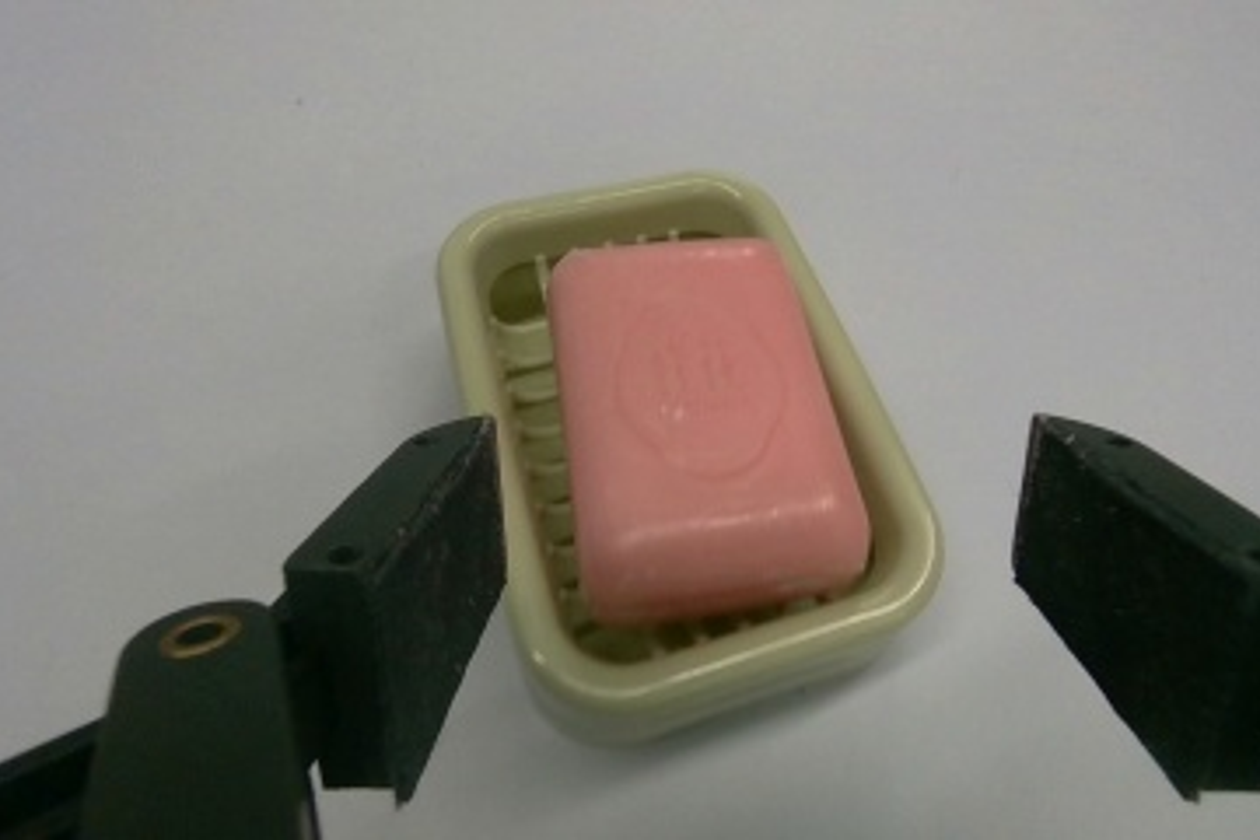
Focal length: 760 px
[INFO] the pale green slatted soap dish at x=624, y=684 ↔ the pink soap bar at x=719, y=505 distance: 35 millimeters.
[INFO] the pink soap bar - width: 51 millimeters.
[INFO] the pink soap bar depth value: 137 millimeters.
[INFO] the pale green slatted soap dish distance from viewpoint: 131 millimeters.
